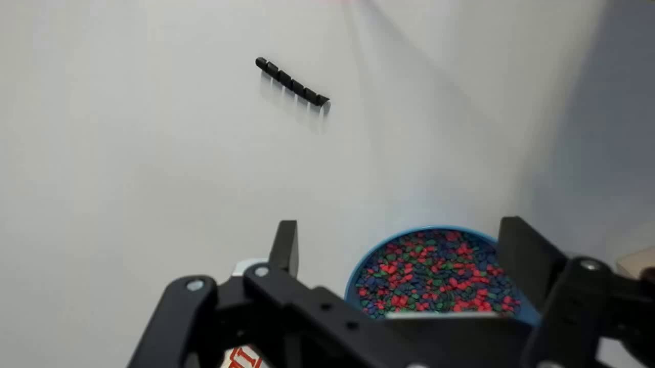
Depth of the spot at pixel (361, 270) from the viewer?
A. 36 centimetres
B. 16 centimetres

A. 36 centimetres

Depth of the spot at pixel (281, 284) from the viewer?
A. 50 centimetres
B. 11 centimetres
C. 109 centimetres
D. 23 centimetres

B. 11 centimetres

Depth of the spot at pixel (361, 239) from the viewer?
A. 124 centimetres
B. 86 centimetres
C. 59 centimetres
D. 41 centimetres

D. 41 centimetres

Depth of the spot at pixel (583, 294) from the viewer?
A. 9 centimetres
B. 5 centimetres

A. 9 centimetres

Depth of the spot at pixel (268, 18) from the viewer?
A. 35 centimetres
B. 18 centimetres
C. 25 centimetres
D. 50 centimetres

A. 35 centimetres

Depth of the spot at pixel (546, 253) from the viewer?
A. 13 centimetres
B. 22 centimetres
C. 37 centimetres

A. 13 centimetres

Could you estimate how far the spot at pixel (580, 269) is from the camera?
A. 11 centimetres
B. 18 centimetres

A. 11 centimetres

